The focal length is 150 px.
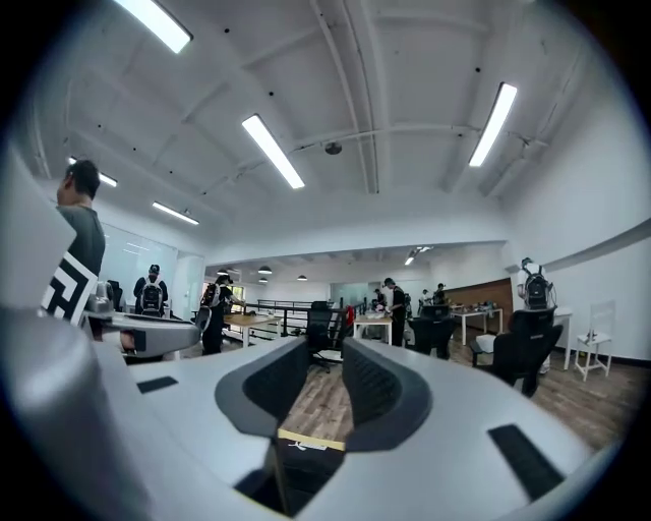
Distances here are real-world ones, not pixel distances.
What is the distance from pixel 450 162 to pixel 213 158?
476.2cm

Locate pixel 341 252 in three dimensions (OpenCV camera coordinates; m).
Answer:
(0.295, -0.187, 3.291)

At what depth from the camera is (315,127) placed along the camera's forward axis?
6.495 ft

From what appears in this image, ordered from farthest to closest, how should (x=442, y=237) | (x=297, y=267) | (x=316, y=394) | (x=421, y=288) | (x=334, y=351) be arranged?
(x=297, y=267), (x=421, y=288), (x=334, y=351), (x=442, y=237), (x=316, y=394)

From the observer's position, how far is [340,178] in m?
3.131

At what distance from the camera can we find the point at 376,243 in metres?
3.026

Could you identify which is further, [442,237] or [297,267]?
[297,267]

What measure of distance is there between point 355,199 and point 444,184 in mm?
2124

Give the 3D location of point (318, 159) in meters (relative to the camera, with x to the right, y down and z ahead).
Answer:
(-0.168, -1.968, 2.624)

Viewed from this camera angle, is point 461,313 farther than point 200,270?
No

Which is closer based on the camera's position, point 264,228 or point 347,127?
point 347,127

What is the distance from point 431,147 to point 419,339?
3086 mm

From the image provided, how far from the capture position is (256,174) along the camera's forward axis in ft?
9.737

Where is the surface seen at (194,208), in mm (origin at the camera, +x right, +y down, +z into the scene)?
(-4087, -1647, 3703)

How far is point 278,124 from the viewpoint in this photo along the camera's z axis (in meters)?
1.892

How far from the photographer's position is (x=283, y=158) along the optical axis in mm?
1676

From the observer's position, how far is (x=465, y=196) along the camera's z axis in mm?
2627

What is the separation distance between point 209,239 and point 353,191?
5.006m

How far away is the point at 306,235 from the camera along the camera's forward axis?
355.3 cm

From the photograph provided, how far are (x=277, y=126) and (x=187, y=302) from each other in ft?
18.438

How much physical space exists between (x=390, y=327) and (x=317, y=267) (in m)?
3.603

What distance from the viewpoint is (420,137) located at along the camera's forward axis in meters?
1.898

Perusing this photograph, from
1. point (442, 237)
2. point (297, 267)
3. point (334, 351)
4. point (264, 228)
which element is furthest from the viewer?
point (297, 267)
